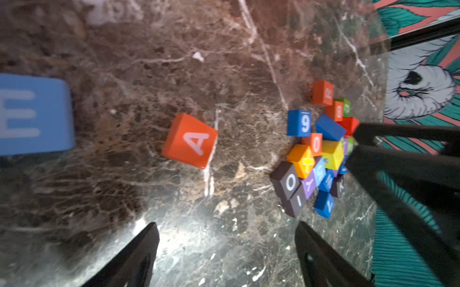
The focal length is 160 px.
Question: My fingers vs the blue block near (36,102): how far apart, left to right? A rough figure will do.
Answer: Left 0.08 metres

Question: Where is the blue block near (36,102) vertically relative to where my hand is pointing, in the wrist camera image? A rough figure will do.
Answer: Up 0.07 metres

